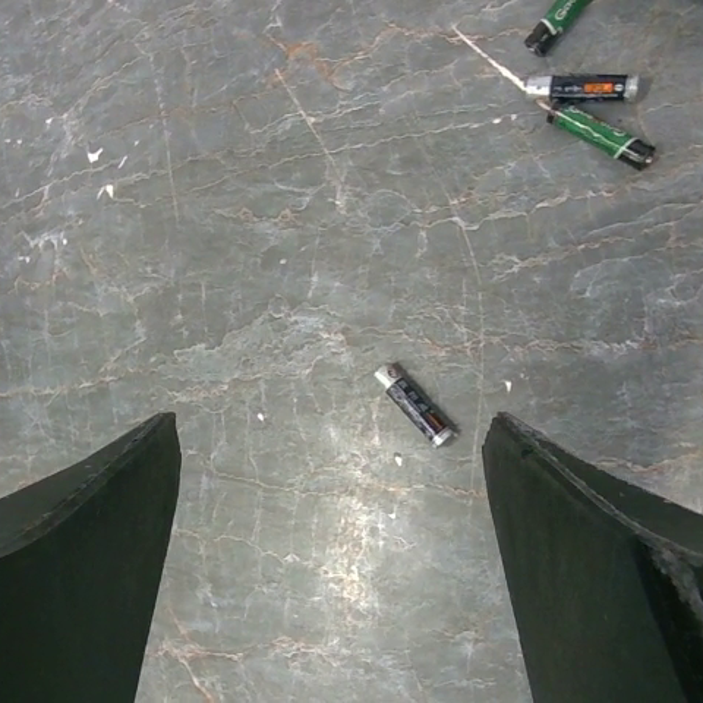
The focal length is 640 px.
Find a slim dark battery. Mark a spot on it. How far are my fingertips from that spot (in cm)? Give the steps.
Where the fingertips would meet: at (331, 425), depth ≈ 15.0 cm
Slim dark battery: at (403, 391), depth ≈ 26.9 cm
Forward = object depth − fingertip depth = 26.9 − 15.0 = 11.9 cm
Right of the fingertips ≈ 2.9 cm
Down from the fingertips ≈ -0.1 cm
Straight-line distance = √(forward² + right² + down²) = √(11.9² + 2.9² + (-0.1)²) = 12.2 cm
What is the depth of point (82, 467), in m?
0.107
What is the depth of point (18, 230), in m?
0.384
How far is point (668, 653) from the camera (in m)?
0.067
